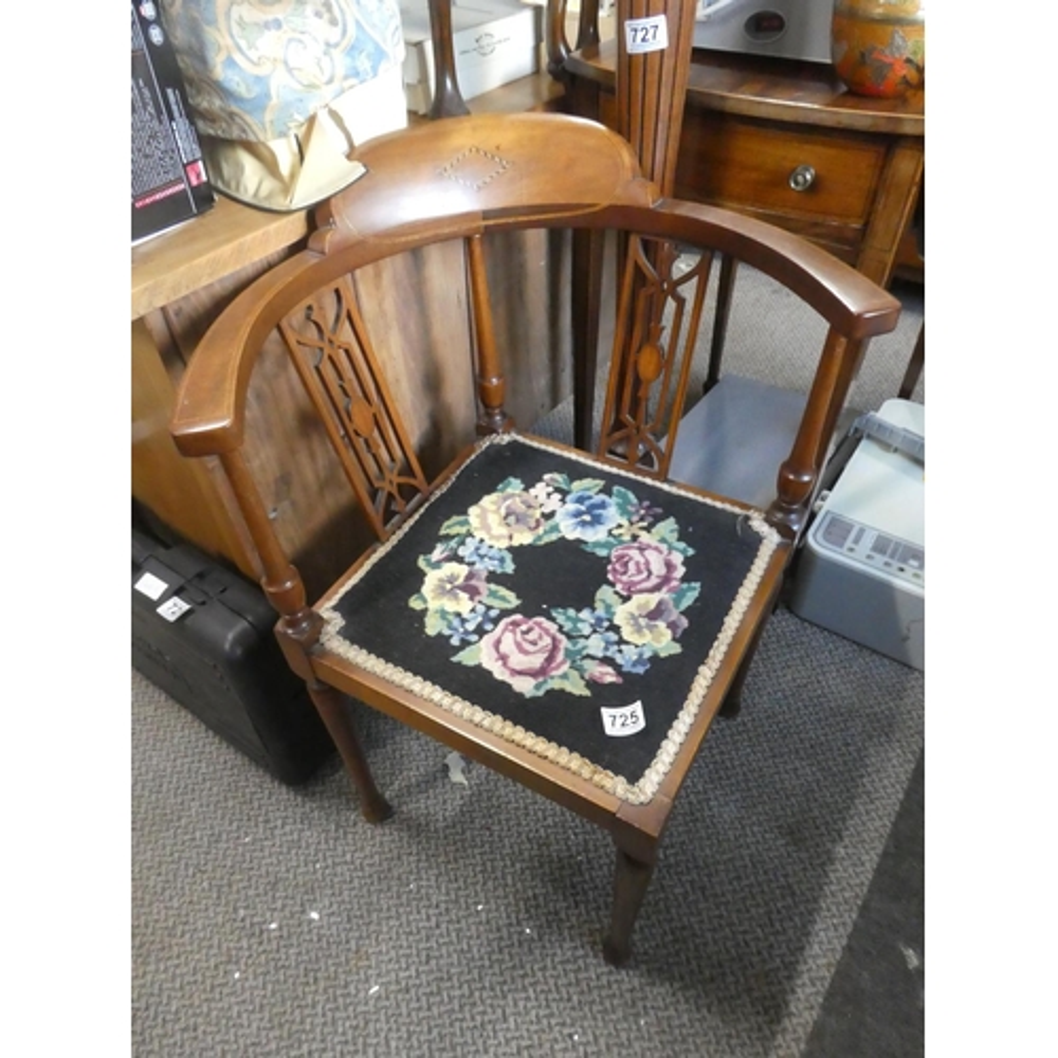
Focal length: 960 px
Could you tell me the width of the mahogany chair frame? 64.6 cm
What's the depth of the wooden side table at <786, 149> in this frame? 107.7 cm
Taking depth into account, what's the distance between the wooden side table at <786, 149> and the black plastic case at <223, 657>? 83.6 cm
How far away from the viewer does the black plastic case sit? 103.8 cm
